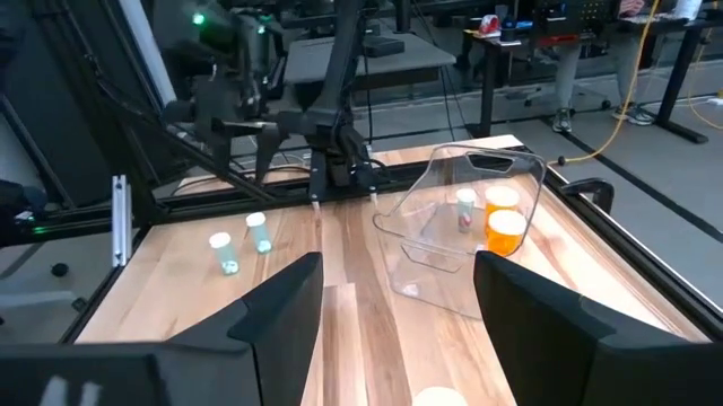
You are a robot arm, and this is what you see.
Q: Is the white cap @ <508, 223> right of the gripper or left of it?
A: right
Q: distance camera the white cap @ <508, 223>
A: 46.0 cm
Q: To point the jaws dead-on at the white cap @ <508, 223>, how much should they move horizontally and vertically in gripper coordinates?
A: 16.5 cm right, 13.2 cm down
